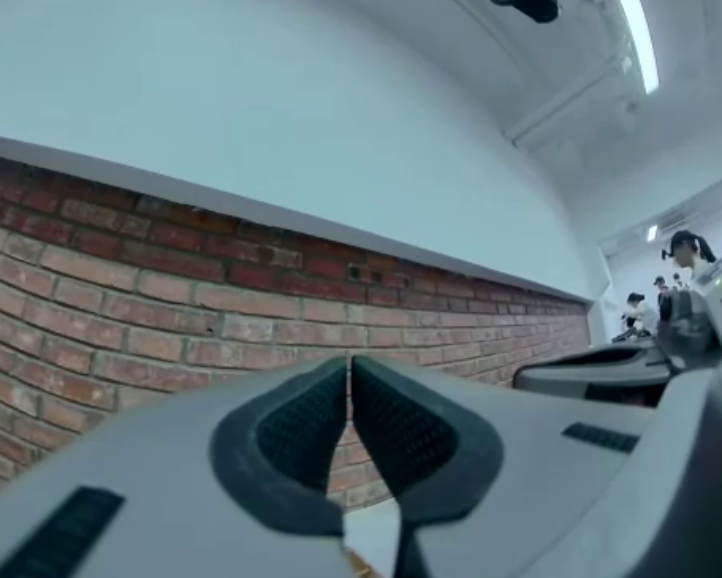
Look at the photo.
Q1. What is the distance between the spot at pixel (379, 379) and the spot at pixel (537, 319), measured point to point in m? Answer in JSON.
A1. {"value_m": 1.605}

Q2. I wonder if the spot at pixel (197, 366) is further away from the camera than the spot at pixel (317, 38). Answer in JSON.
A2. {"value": false}

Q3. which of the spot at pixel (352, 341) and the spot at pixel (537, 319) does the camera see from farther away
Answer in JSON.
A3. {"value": "spot at pixel (537, 319)"}

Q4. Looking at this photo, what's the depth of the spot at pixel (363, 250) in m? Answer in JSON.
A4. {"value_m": 0.680}

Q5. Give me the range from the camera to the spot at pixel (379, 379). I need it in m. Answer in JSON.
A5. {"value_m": 0.095}

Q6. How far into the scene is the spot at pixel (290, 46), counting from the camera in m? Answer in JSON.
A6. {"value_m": 0.512}

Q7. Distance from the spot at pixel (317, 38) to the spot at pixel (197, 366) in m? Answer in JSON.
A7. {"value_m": 1.135}

